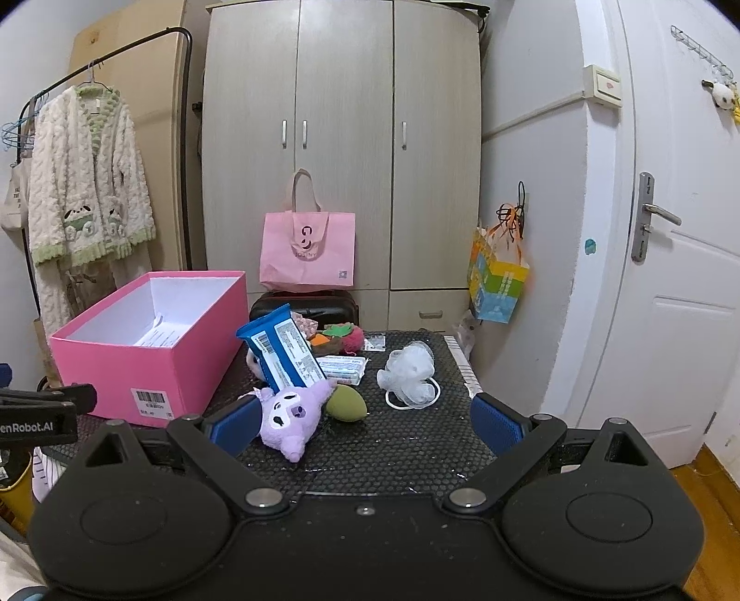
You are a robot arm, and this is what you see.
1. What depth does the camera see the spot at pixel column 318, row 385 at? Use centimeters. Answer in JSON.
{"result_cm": 37.7}
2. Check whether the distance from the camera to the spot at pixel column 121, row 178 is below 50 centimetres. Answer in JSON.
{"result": false}
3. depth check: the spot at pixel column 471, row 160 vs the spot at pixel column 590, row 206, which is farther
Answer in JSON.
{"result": "spot at pixel column 471, row 160"}
